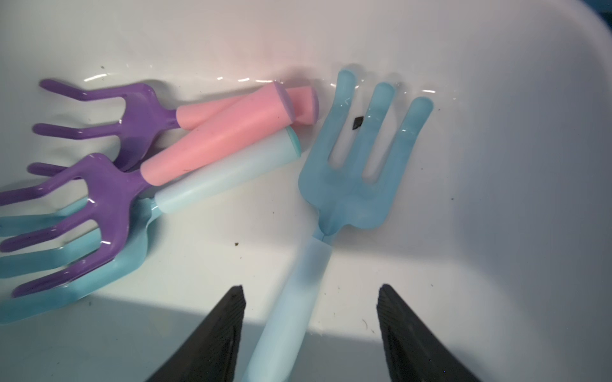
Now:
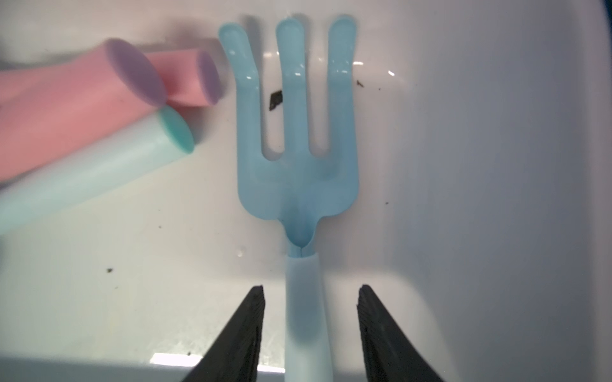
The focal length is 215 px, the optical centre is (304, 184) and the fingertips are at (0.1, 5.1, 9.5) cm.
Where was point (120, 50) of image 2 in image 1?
[280, 86]
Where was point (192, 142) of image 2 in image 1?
[300, 150]
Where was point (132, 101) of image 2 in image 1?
[284, 118]
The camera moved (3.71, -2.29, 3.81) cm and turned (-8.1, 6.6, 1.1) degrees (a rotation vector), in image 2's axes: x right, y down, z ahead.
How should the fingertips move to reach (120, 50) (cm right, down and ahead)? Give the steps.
In image 1: (280, 86)
Lens distortion: small
With the camera's turn undone = (280, 86) rotated by (8.1, -6.6, -1.1) degrees = (249, 45)
Parallax in x = 249 - 120 = 129 px
Pixels from centre = 249 - 304 = -55 px
Depth = (focal length * move right - pixels from centre * move ahead) / parallax = (215 * 3.71 - (-55) * 3.81) / 129 = (797.65 - (-209.55)) / 129 = 1007.2 / 129 = 7.8 cm
Right of the camera ≈ -6.7 cm
Down from the camera ≈ -4.6 cm
From the fingertips = (right, down, depth) - fingertips = (-6.7, -4.6, 7.8) - (0.1, 5.1, 9.5) = (-6.8, -9.7, -1.7) cm
Between the fingers? no
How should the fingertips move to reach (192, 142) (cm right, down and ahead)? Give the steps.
In image 1: (300, 150)
Lens distortion: small
With the camera's turn undone = (300, 150) rotated by (8.1, -6.6, -1.1) degrees = (273, 118)
Parallax in x = 273 - 192 = 81 px
Pixels from centre = 273 - 304 = -31 px
Depth = (focal length * move right - pixels from centre * move ahead) / parallax = (215 * 3.71 - (-31) * 3.81) / 81 = (797.65 - (-118.11)) / 81 = 915.76 / 81 = 11.3 cm
Right of the camera = (x - centre x) * depth / focal length = (192 - 304) * 11.3 / 215 = -5.9 cm
Down from the camera = (y - centre y) * depth / focal length = (142 - 184) * 11.3 / 215 = -2.2 cm
From the fingertips = (right, down, depth) - fingertips = (-5.9, -2.2, 11.3) - (0.1, 5.1, 9.5) = (-6.0, -7.3, 1.8) cm
Between the fingers? no
